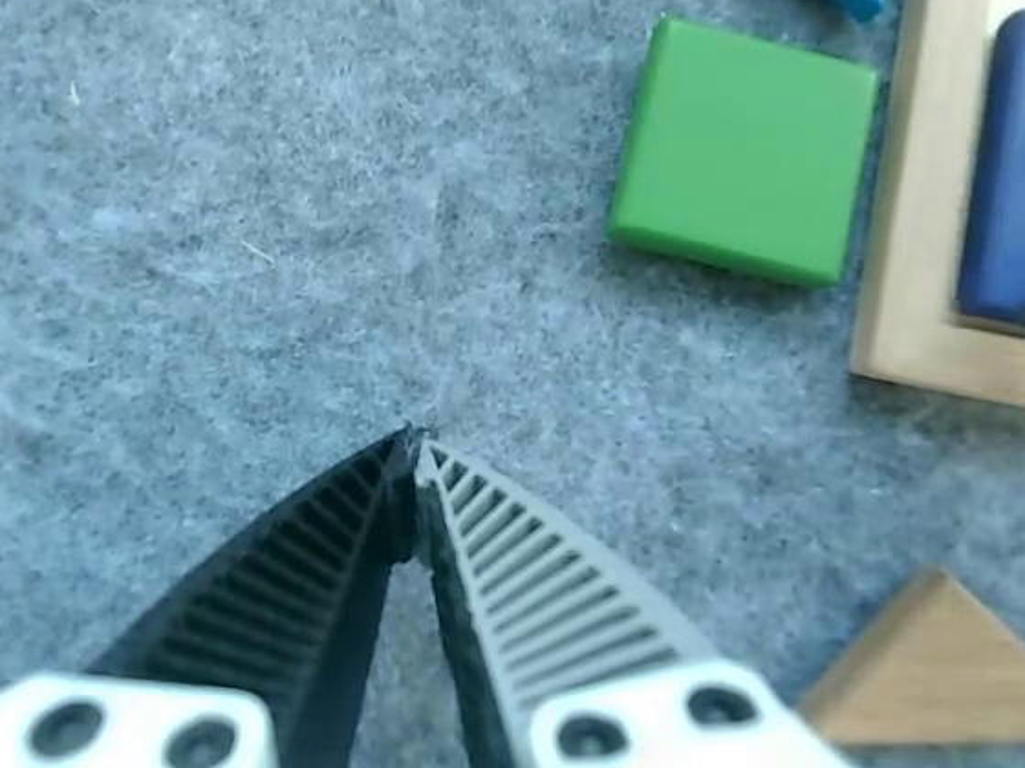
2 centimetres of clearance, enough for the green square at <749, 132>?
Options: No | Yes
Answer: No
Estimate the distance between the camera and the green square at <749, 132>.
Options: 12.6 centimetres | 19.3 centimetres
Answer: 12.6 centimetres
